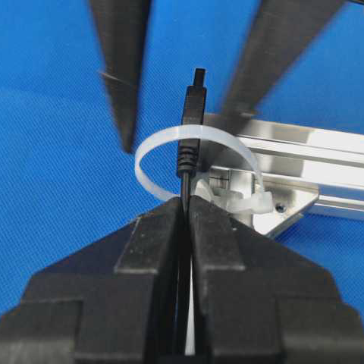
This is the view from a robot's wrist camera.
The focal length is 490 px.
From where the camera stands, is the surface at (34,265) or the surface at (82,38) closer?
the surface at (34,265)

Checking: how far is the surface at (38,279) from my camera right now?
90 mm

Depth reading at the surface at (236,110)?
141 mm

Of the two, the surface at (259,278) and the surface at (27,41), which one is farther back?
the surface at (27,41)

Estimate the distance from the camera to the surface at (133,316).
79 mm

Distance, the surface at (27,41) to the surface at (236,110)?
164 mm

